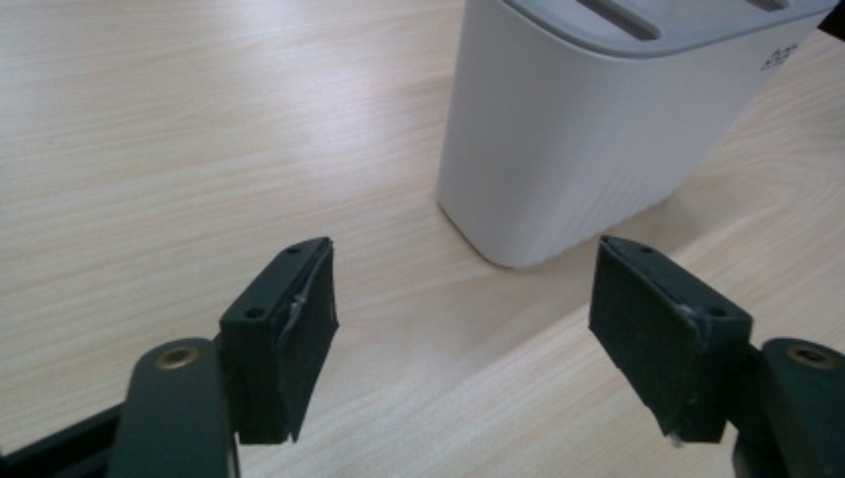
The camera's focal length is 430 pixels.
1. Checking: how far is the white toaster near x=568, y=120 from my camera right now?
13.6 cm
